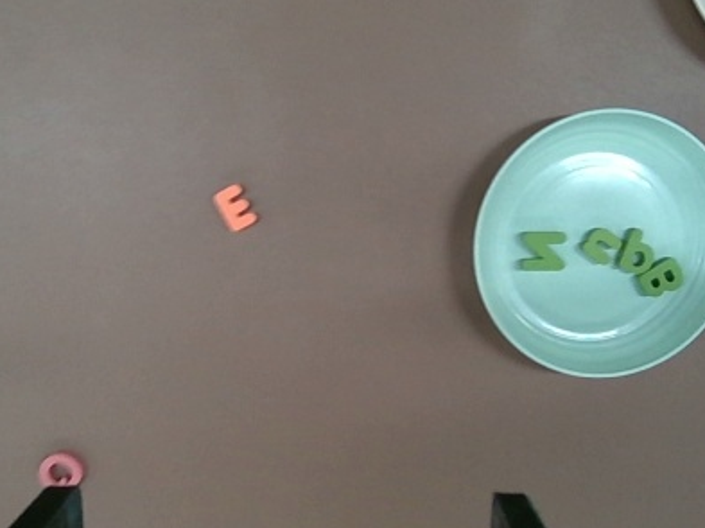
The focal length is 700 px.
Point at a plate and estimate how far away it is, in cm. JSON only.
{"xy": [607, 236], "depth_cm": 52.3}
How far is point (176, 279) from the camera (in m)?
0.528
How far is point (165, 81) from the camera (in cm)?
50.6
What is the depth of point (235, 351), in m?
0.538
